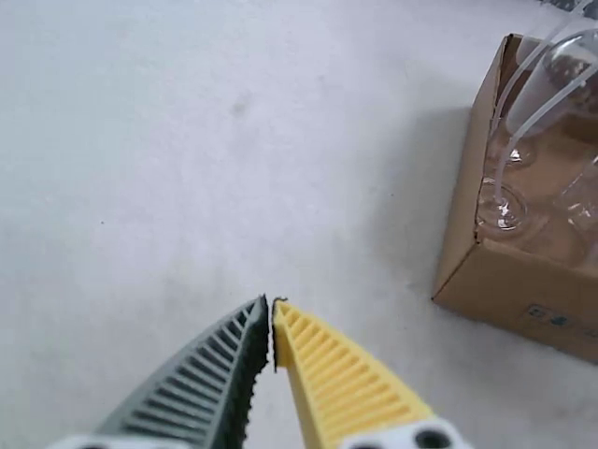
Q: The white table located at <188, 159> vs the spot at <20, 356>: is the first one farther from the camera? (yes/no)
A: yes
Q: Give me the depth of the spot at <149, 339>. Report lengths in mm. Digits only.
A: 178
Q: Camera-wise, the spot at <407, 49> or the spot at <363, 163>, which is closer?
A: spot at <363, 163>
Q: Quick one: depth of the spot at <527, 236>? Report lengths in mm. Digits only.
A: 224
Q: Any idea how far the white table located at <188, 159> is from the spot at <20, 356>? Report lengths in mm. Digits only.
A: 123
Q: What's the distance between the spot at <316, 46> and the spot at <363, 163>? Report lengths in mm. Digits only.
A: 115
